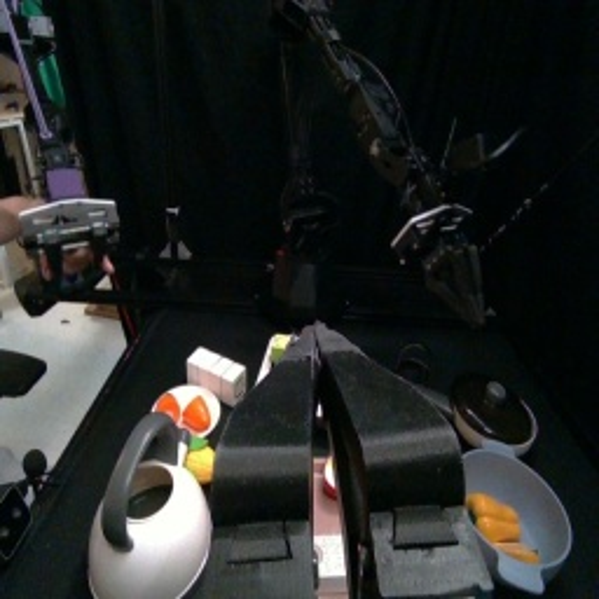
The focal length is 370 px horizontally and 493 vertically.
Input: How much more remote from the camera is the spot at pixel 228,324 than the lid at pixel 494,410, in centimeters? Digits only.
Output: 19.6
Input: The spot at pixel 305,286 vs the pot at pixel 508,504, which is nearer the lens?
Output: pot at pixel 508,504
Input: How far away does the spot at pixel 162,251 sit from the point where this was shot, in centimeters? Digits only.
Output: 87.8
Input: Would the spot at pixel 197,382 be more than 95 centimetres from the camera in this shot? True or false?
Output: false
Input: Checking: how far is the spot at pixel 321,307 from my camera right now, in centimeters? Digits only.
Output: 72.7
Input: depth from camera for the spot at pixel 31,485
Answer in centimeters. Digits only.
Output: 40.9
